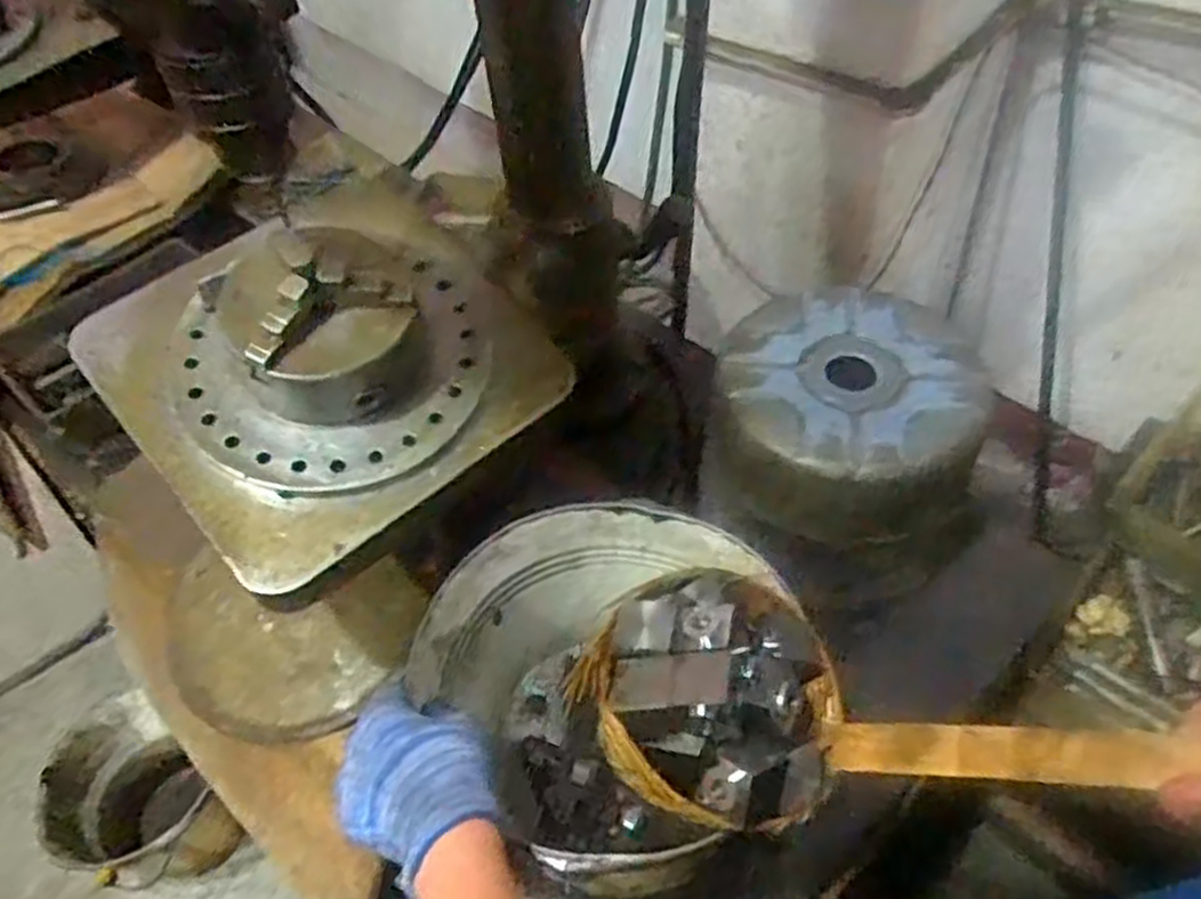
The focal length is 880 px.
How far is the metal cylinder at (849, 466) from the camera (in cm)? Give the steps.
Edge pixels: (849, 288), (849, 608)
Physical size ≈ 27.4 cm
Apparent size = 608 - 288 = 320 px
Distance = focal length * physical size / apparent size = 880 * 27.4 / 320 = 75.3 cm
